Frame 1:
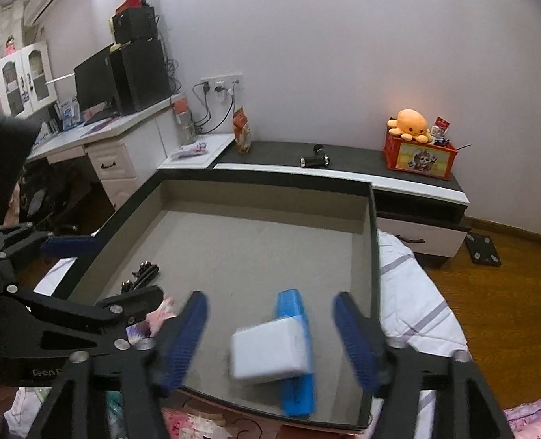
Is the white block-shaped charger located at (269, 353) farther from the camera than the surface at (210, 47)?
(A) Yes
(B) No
B
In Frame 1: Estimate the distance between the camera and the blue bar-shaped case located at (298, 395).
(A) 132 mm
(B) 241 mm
A
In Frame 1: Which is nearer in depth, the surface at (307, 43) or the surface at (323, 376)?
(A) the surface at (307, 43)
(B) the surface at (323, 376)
B
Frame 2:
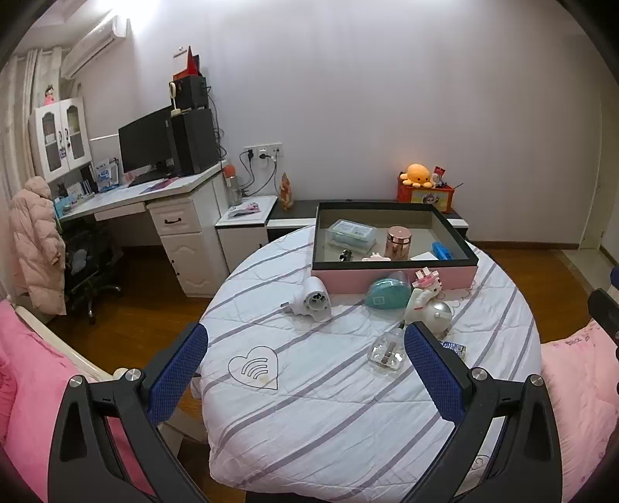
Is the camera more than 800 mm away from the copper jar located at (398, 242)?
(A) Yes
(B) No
B
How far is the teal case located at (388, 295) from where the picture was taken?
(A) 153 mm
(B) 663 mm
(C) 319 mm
C
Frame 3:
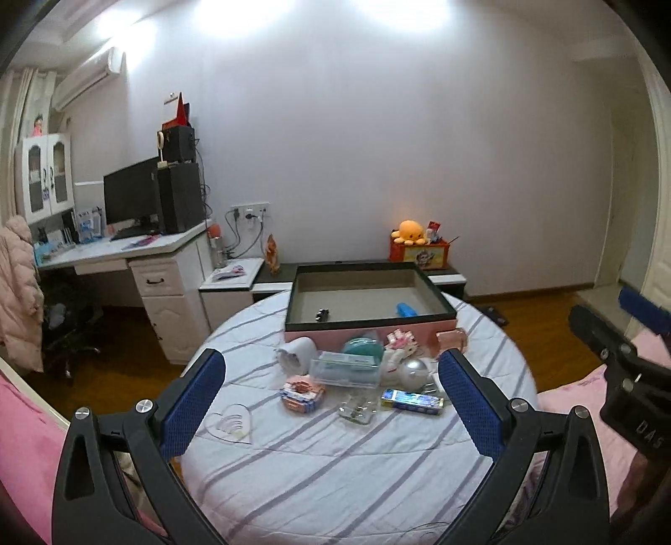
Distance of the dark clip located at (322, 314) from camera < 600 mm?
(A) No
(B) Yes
B
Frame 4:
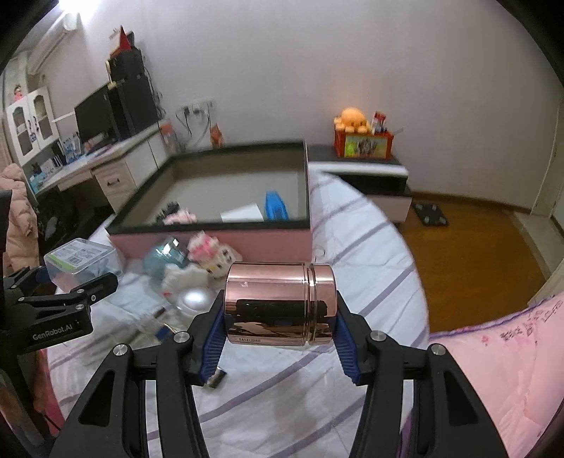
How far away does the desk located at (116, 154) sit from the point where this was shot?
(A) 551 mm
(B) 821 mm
B
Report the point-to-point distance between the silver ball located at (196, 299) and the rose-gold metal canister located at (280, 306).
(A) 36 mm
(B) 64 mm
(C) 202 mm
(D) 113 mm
D
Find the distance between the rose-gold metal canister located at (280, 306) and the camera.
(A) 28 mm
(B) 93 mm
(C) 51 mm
B
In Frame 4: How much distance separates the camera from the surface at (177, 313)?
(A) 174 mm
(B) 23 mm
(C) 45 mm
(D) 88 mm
A
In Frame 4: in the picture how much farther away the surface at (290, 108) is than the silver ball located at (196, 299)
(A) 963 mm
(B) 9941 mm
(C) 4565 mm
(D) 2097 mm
A
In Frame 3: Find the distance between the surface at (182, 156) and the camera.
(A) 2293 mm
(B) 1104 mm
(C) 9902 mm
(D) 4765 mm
B
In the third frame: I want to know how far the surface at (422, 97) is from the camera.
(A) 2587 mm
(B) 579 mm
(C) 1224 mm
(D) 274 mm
C
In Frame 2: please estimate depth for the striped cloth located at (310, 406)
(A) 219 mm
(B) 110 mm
A
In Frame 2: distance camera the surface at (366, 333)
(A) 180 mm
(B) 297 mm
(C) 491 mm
B
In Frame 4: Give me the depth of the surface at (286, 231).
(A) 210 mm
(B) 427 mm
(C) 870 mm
A
